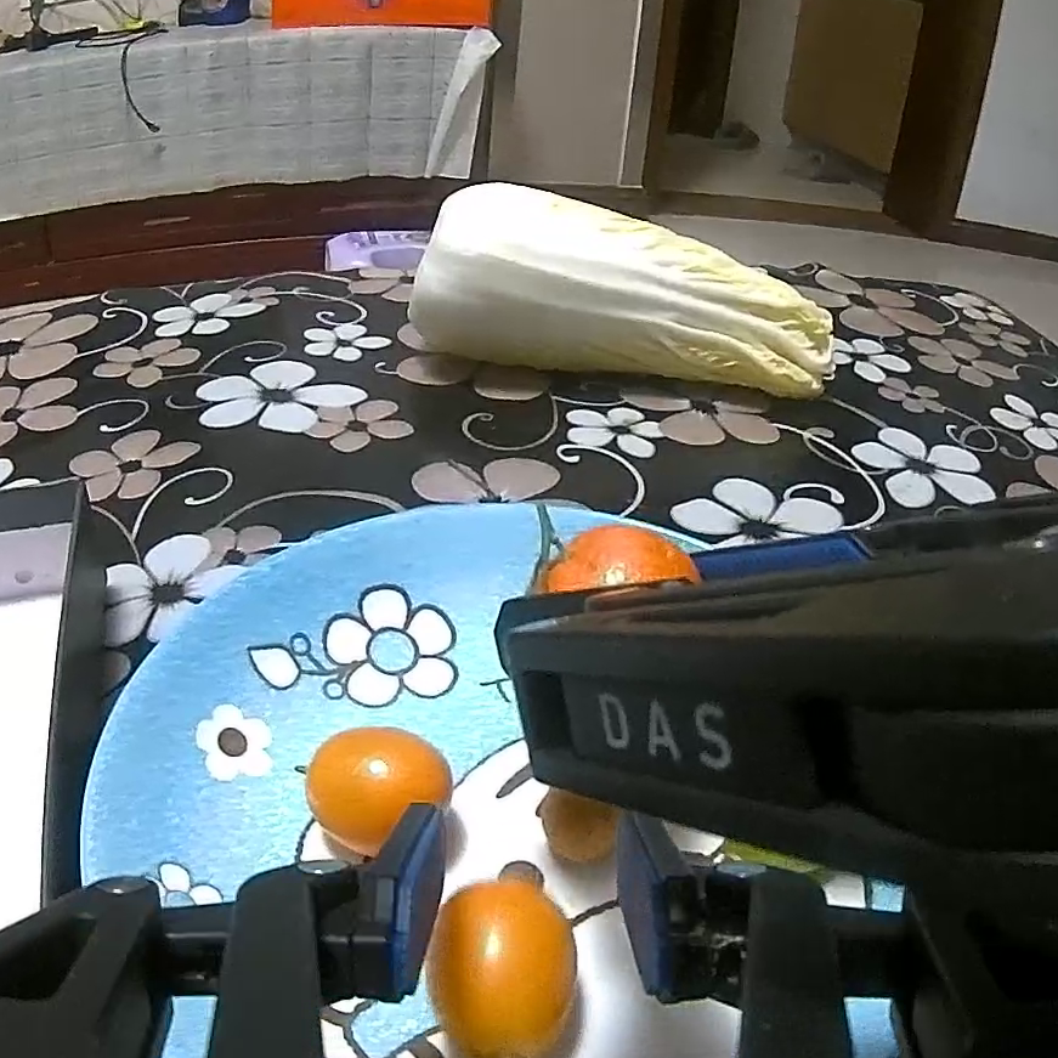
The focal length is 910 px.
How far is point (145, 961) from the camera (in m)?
0.084
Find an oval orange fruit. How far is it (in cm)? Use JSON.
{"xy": [501, 976], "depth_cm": 16.0}
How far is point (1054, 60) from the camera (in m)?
2.016
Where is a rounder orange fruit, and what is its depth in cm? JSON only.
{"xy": [377, 785], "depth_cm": 20.0}
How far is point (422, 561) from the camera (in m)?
0.273
